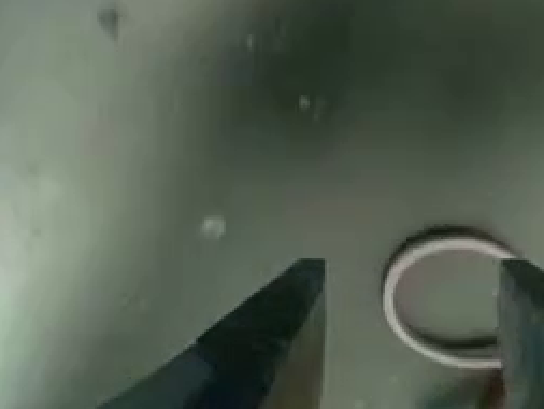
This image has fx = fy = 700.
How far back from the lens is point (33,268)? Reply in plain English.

Roughly 152 mm from the viewpoint.

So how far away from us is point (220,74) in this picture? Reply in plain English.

133 mm, roughly.

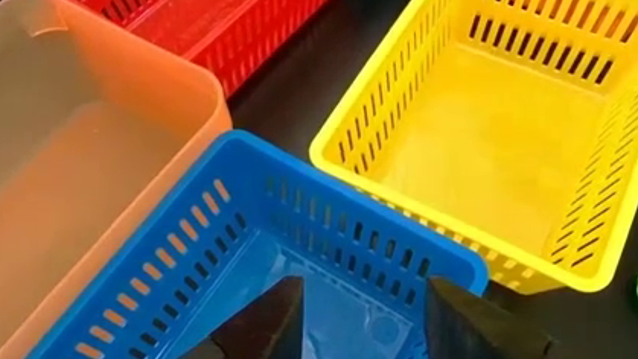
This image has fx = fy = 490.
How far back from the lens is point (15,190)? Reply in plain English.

Roughly 251 mm from the viewpoint.

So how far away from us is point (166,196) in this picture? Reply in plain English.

181 mm, roughly.

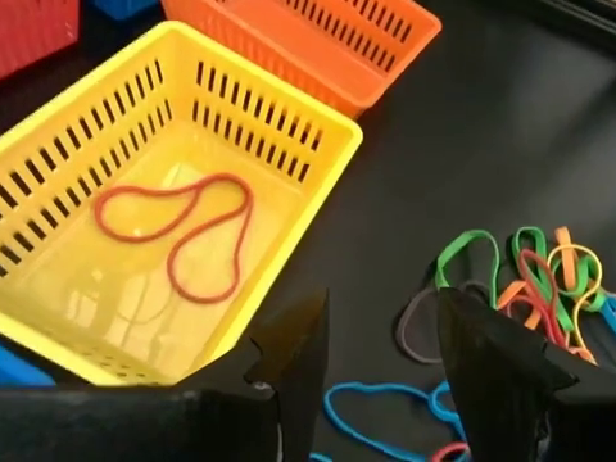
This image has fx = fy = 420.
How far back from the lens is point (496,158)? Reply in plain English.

Roughly 302 mm from the viewpoint.

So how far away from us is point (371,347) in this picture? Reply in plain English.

215 mm, roughly.

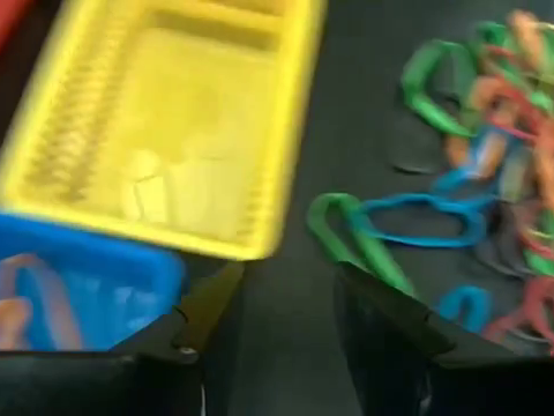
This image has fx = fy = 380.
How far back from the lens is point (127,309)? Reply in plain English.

Roughly 190 mm from the viewpoint.

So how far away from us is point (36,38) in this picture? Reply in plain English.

230 mm, roughly.

